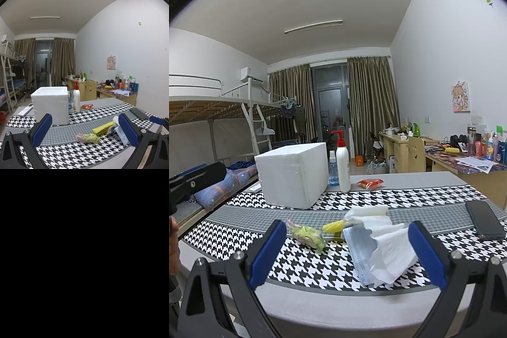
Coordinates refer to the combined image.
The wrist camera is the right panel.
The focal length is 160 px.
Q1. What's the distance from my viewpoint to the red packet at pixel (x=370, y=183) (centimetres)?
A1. That's 51.2 cm.

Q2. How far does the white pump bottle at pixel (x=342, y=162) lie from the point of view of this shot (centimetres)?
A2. Estimated at 49.1 cm.

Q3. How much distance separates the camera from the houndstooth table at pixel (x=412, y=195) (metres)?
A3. The houndstooth table at pixel (x=412, y=195) sits about 0.441 m away.

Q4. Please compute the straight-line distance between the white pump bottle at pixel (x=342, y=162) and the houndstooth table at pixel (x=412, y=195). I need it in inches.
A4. Estimated: 9.2 in.

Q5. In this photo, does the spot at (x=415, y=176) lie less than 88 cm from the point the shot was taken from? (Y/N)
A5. Y

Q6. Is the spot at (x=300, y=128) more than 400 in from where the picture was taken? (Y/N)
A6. N

